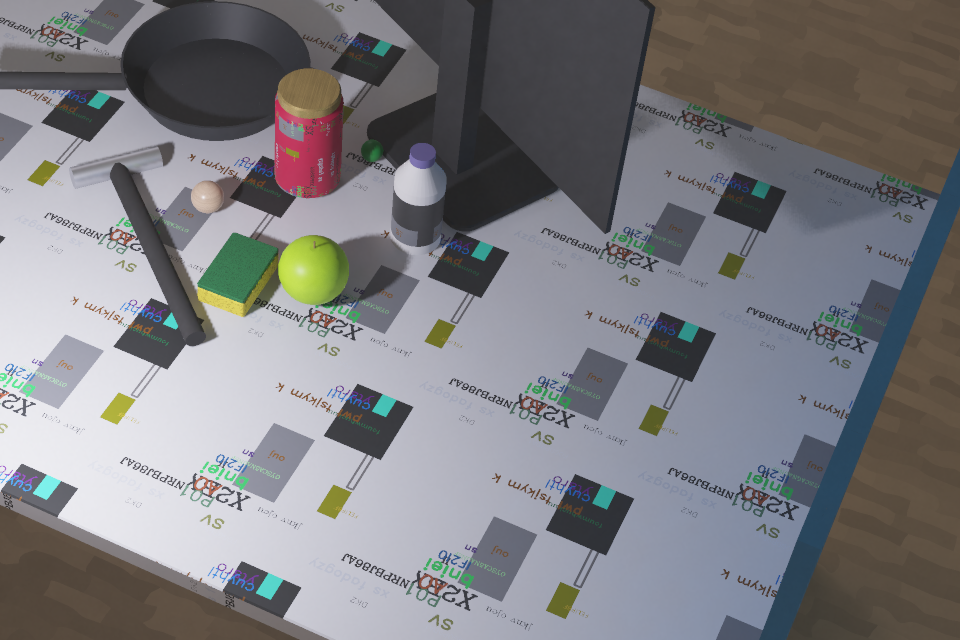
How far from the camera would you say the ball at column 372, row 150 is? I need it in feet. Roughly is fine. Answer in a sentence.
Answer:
It's roughly 8 feet from the lens.
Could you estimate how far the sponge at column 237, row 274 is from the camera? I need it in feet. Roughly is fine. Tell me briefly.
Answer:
7 feet.
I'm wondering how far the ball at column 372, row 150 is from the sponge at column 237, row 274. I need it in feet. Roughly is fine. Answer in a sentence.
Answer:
I get 1 foot.
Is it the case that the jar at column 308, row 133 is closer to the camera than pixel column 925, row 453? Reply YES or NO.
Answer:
YES
